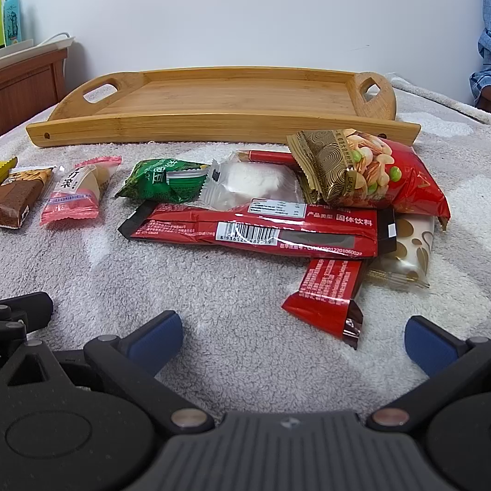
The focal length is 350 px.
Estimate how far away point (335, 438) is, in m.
0.051
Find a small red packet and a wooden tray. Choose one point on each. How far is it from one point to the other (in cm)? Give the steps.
Small red packet: pixel (322, 302), depth ≈ 14.8 cm
Wooden tray: pixel (304, 91), depth ≈ 40.6 cm
Difference in the image plane ≈ 20.8 cm
Depth difference = 40.6 - 14.8 = 25.8 cm
Distance = √(difference in the image plane² + depth difference²) = √(20.8² + 25.8²) = 33.1 cm
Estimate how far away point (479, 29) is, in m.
0.598
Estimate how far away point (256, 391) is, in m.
0.130
